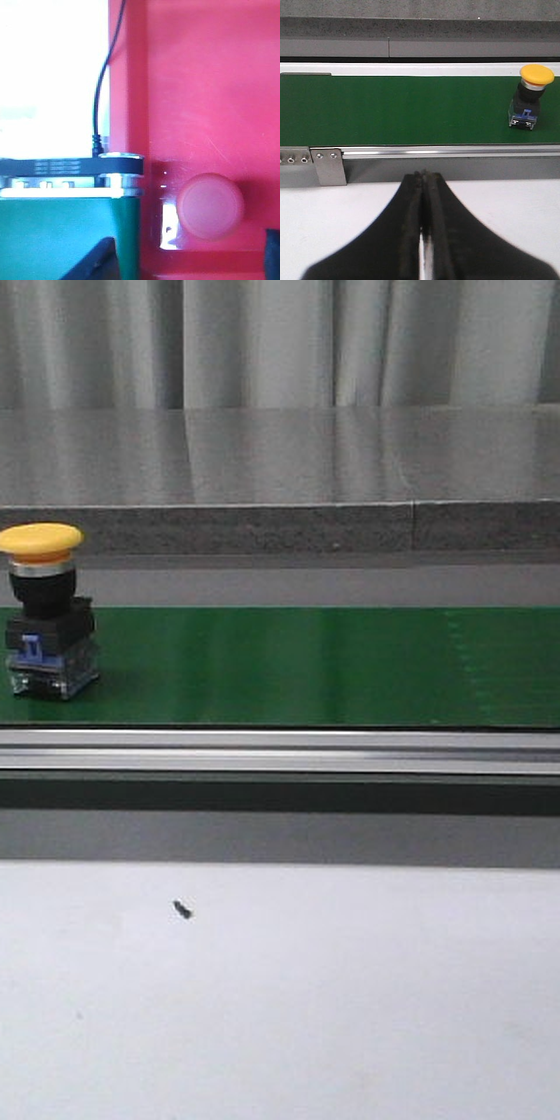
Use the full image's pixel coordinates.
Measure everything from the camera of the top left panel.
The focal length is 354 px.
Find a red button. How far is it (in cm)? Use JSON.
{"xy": [210, 206], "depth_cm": 19.4}
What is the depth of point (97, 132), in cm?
27.3
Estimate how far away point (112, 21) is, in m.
0.259
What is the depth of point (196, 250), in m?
0.267
